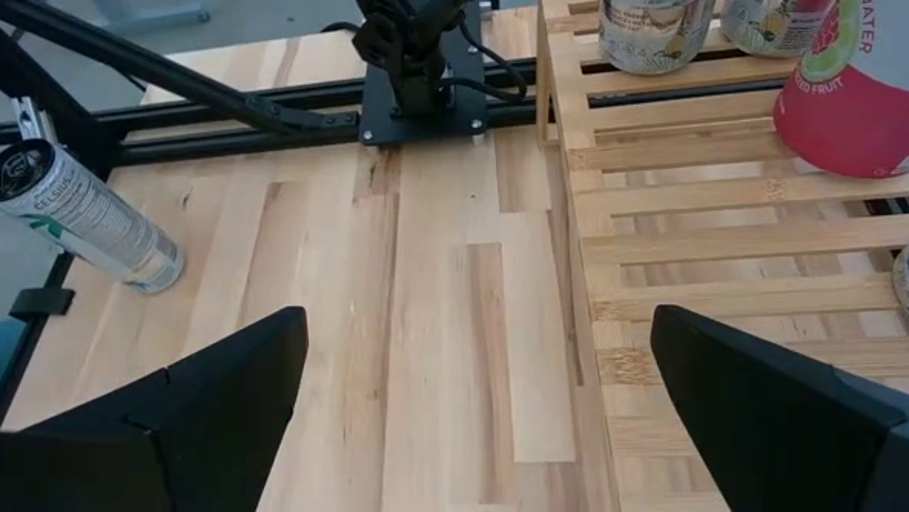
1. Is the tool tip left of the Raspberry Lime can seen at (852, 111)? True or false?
true
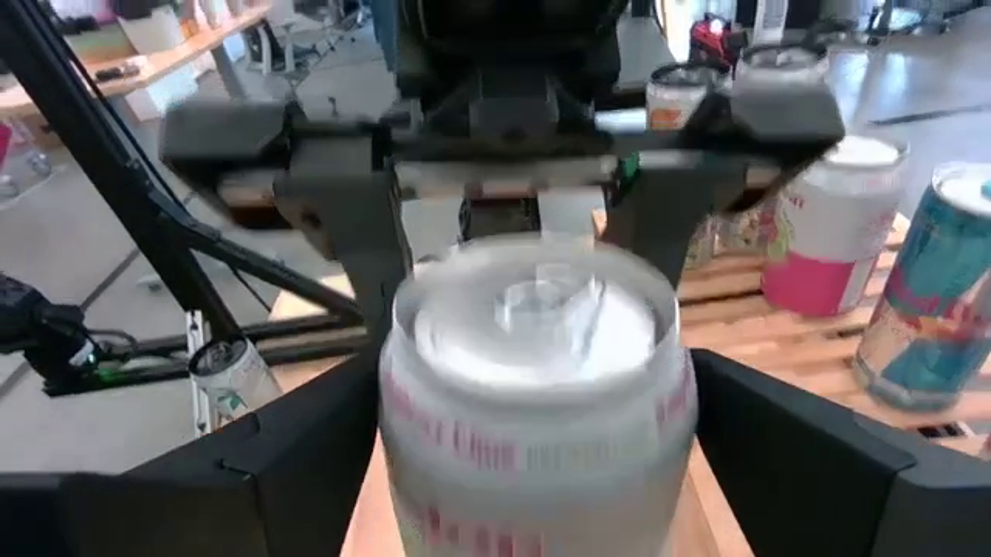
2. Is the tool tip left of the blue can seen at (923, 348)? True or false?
true
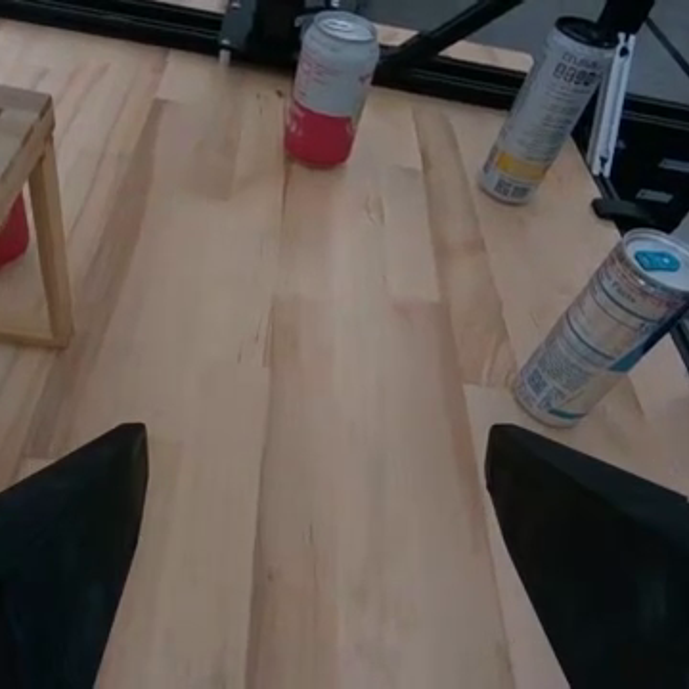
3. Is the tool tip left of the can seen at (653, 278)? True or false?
true
